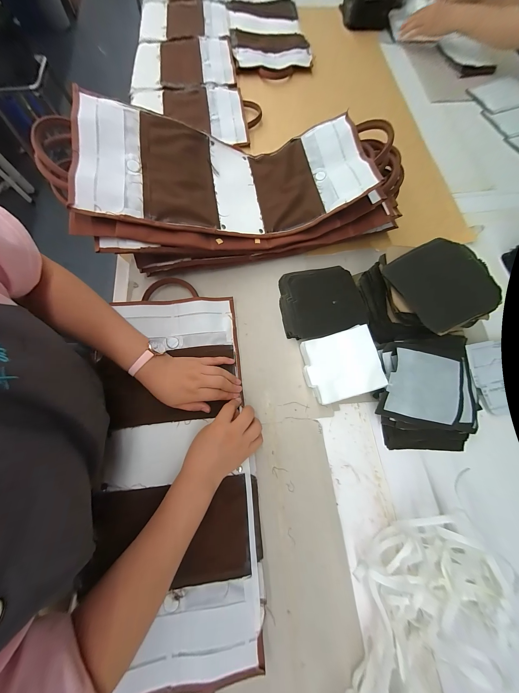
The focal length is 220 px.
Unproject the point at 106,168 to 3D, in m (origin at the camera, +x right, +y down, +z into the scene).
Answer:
(-0.246, -0.287, 0.360)

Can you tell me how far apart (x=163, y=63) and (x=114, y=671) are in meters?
1.373

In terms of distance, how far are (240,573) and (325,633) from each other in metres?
0.134

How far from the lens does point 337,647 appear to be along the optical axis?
0.294 m

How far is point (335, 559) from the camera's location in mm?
321

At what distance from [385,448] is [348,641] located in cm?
25.2

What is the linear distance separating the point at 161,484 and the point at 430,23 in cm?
145.3

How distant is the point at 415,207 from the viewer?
0.568 meters

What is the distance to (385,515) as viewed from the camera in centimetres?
34.6

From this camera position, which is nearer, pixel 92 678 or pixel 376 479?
pixel 92 678

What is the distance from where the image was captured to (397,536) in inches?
12.30

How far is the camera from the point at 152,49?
696 mm

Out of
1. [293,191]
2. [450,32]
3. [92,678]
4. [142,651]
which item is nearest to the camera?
[92,678]

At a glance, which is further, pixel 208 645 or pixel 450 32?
pixel 450 32

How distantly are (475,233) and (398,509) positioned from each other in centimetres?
59.8

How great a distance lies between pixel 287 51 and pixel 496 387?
3.563 feet

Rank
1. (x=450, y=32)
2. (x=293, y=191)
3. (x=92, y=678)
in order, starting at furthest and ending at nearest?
(x=450, y=32), (x=293, y=191), (x=92, y=678)

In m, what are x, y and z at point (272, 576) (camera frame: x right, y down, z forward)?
(0.018, 0.319, 0.310)

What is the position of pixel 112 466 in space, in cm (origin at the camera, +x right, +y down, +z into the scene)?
(-22.5, 18.3, 34.2)

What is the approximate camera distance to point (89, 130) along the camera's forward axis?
1.205 feet

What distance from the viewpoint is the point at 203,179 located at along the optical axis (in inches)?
16.62

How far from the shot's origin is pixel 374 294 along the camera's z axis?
0.412 meters

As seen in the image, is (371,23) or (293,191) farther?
(371,23)
